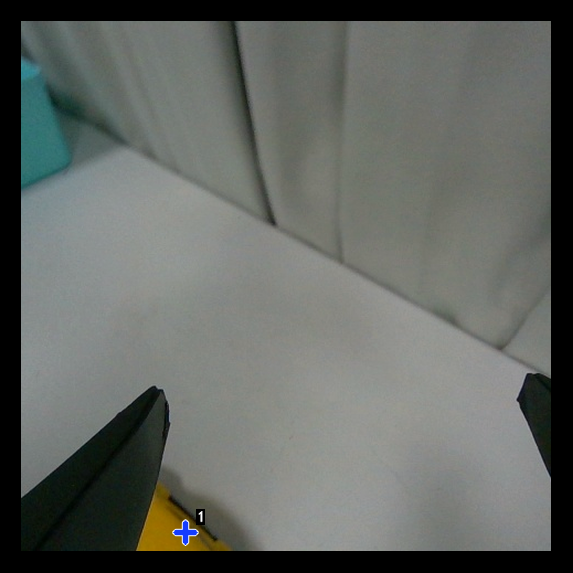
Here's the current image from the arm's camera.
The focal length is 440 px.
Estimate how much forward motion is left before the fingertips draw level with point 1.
roughly 72 mm
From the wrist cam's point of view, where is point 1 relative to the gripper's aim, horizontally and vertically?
left: 69 mm, down: 177 mm
